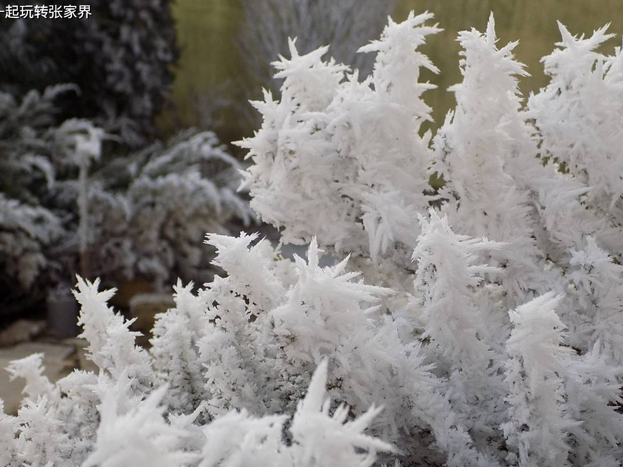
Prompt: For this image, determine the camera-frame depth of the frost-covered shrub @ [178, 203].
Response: 3.31 metres

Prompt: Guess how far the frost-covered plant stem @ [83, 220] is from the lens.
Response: 3.17 metres

